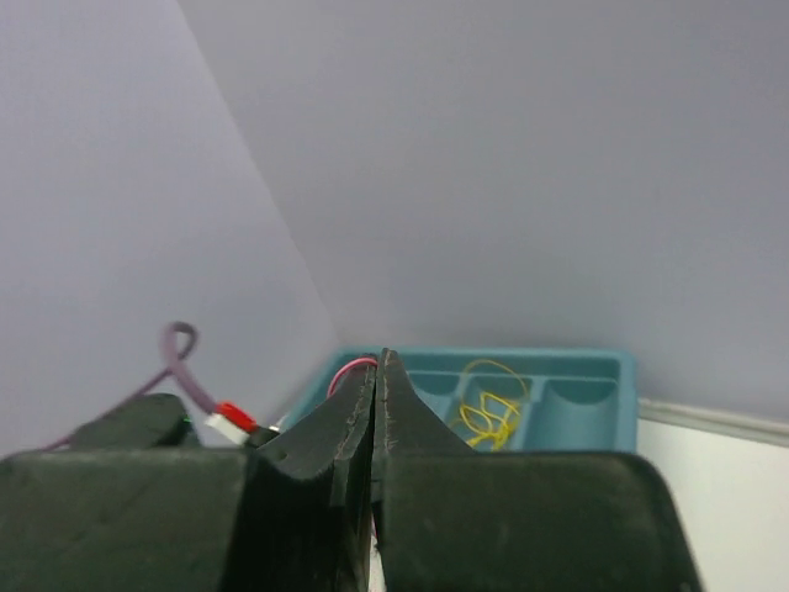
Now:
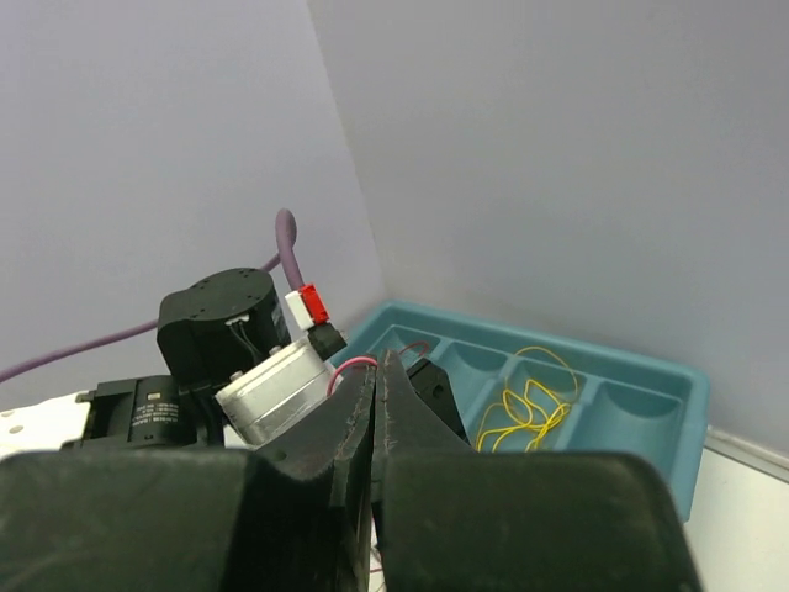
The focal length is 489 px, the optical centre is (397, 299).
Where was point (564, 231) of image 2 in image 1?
[483, 252]
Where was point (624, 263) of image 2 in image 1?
[539, 270]
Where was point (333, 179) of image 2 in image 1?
[271, 243]
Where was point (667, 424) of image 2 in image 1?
[608, 405]
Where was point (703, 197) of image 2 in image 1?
[586, 201]
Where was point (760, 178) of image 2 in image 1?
[623, 178]
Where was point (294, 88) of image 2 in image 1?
[221, 167]
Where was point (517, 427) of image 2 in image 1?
[480, 437]
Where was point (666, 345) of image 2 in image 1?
[592, 336]
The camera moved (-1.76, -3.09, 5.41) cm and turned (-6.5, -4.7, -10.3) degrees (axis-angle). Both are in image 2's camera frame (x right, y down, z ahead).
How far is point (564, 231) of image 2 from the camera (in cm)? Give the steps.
Match in image 1: (483, 252)
Lens distortion: small
With the camera's turn undone = (483, 252) rotated by (6.5, 4.7, 10.3) degrees = (539, 215)
Shift in x = 539 - 564 = -25 px
Pixels from centre = 539 - 397 = 142 px
Depth = (focal length * move right - pixels from centre * move ahead) / shift = (489 * (-1.76) - 142 * 5.41) / (-25) = (-860.64 - 768.22) / (-25) = -1628.86 / (-25) = 65.2 cm
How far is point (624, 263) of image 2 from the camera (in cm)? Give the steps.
Match in image 1: (539, 270)
Lens distortion: small
With the camera's turn undone = (539, 270) rotated by (6.5, 4.7, 10.3) degrees = (593, 243)
Shift in x = 593 - 624 = -31 px
Pixels from centre = 593 - 397 = 196 px
Depth = (focal length * move right - pixels from centre * move ahead) / shift = (489 * (-1.76) - 196 * 5.41) / (-31) = (-860.64 - 1060.36) / (-31) = -1921 / (-31) = 62.0 cm
